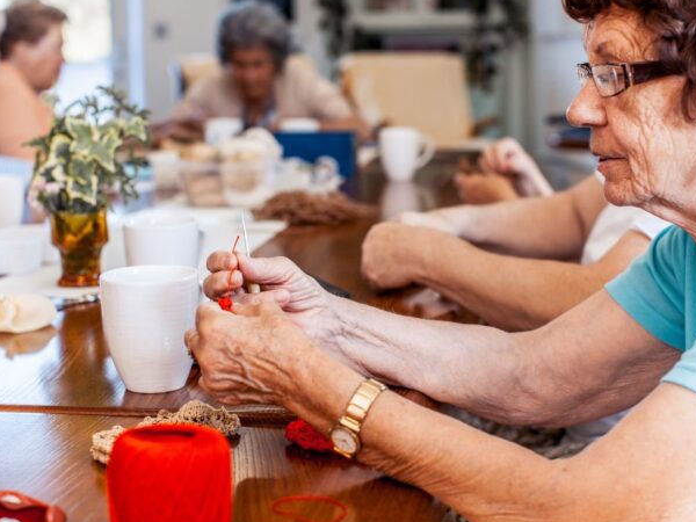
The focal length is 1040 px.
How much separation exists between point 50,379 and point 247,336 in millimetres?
267

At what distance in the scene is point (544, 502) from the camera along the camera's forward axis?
2.78 feet

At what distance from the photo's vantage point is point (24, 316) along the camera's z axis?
1.29m

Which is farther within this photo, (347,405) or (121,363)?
(121,363)

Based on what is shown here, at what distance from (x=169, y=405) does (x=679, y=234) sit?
0.57m

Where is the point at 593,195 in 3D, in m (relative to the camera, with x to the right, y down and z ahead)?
(0.45, -0.12, 1.90)

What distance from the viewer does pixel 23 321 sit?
1.28 meters

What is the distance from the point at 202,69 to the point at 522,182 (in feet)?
9.40

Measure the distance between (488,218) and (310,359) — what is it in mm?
1079

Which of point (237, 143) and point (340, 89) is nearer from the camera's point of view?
point (237, 143)

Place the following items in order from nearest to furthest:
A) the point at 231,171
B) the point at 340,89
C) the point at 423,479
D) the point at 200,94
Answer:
1. the point at 423,479
2. the point at 231,171
3. the point at 200,94
4. the point at 340,89

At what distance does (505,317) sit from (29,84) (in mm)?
2138

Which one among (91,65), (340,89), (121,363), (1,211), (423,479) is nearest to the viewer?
(423,479)

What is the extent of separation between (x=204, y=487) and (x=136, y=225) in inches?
29.0

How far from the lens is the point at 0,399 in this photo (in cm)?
104

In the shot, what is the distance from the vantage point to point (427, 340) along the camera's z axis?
1171 millimetres

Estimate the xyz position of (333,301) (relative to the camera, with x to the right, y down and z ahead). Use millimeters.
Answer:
(-16, 44, 1148)

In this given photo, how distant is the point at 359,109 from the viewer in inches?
196

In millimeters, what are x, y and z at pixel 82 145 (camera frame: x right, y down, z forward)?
(-365, -159, 1426)

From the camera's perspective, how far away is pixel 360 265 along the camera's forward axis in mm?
1711

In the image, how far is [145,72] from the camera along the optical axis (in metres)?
6.75

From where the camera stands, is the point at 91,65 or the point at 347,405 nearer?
the point at 347,405

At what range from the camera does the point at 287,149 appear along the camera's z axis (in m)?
2.83
